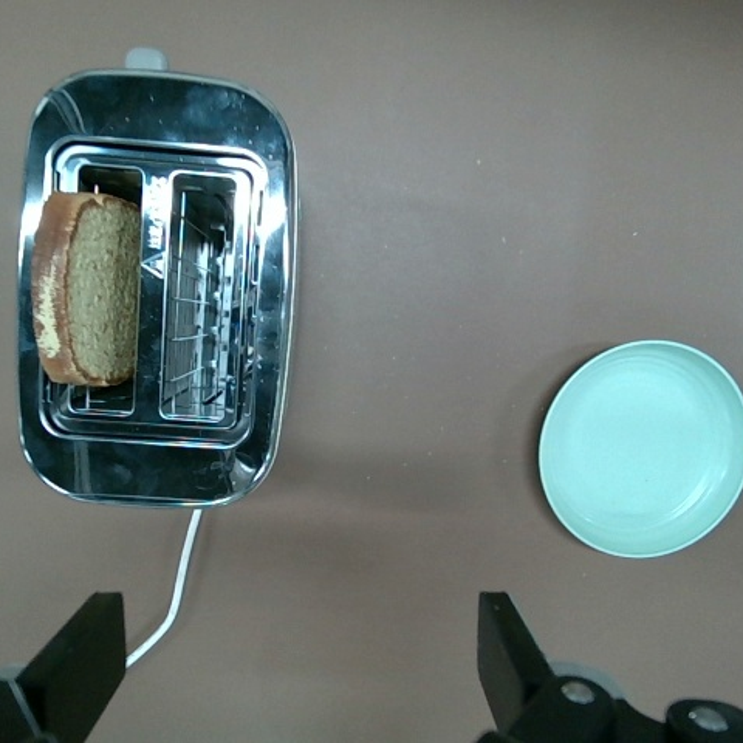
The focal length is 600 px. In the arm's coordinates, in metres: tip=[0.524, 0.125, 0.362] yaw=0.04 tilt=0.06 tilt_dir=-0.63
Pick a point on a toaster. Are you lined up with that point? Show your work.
Toaster: pixel (158, 285)
Spot straight below the gripper: (310, 396)
Error right in the image: about -0.082 m
Error up in the image: about 0.094 m
Image right, in the arm's axes = (cos(yaw), sin(yaw)) = (cos(0.04), sin(0.04)) = (0.999, 0.040)
Image up, in the arm's axes = (-sin(yaw), cos(yaw)) = (-0.040, 0.999)
Move = error right * image right + error up * image up = -0.082 * (0.999, 0.040) + 0.094 * (-0.040, 0.999) = (-0.086, 0.091) m
Goal = tip + move = (0.524, 0.125) + (-0.086, 0.091) = (0.438, 0.216) m
Length of the move = sqrt((-0.086)^2 + 0.091^2) = 0.125 m
Lined up (within 0.02 m)? 0.125 >= 0.02, so no
